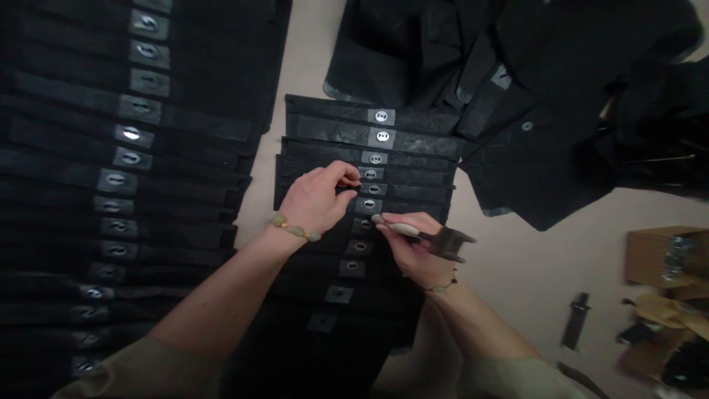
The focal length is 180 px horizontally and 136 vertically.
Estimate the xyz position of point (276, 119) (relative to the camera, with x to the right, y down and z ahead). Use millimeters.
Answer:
(-95, -145, 237)

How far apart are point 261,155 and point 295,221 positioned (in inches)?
5.51

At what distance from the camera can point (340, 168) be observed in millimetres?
198

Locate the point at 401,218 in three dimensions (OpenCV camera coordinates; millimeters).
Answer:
(63, 29, 202)

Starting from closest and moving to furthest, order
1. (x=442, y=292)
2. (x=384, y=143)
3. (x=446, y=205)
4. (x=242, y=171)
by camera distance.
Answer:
(x=442, y=292), (x=242, y=171), (x=384, y=143), (x=446, y=205)

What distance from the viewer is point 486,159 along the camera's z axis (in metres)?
0.285

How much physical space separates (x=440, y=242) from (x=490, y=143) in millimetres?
267

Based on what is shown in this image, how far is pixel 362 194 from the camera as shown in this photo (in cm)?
26.5

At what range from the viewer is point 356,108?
0.249m

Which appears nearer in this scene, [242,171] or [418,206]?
[242,171]

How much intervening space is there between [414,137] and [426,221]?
17.1cm

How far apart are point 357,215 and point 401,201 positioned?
74mm

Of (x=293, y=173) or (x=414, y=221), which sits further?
(x=293, y=173)

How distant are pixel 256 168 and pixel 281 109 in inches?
4.35

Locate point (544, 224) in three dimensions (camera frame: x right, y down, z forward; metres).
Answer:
(0.357, 0.059, 0.317)

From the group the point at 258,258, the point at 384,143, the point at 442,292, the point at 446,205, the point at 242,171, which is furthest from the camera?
the point at 446,205

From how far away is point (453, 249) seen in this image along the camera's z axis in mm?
138

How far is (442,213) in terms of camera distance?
0.289 metres

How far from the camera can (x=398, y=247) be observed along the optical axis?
0.691 feet

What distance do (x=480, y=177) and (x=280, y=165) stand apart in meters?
0.314

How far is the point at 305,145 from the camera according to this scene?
24.2 centimetres

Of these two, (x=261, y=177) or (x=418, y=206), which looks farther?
(x=418, y=206)

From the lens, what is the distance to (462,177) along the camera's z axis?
11.27 inches
